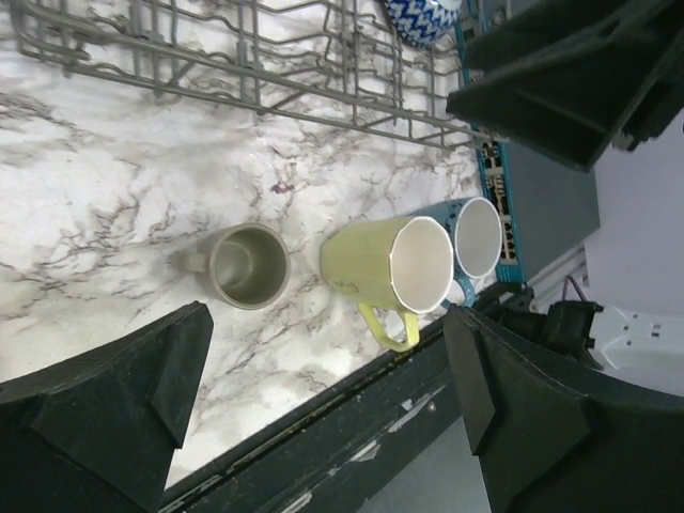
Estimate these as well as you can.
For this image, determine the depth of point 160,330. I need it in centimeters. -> 11.3 centimeters
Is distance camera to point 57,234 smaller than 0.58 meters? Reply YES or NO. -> YES
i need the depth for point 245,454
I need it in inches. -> 15.1 inches
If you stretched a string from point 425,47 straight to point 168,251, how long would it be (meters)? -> 0.396 meters
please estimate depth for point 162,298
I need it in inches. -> 13.0 inches
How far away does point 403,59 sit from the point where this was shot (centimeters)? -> 48.7 centimeters
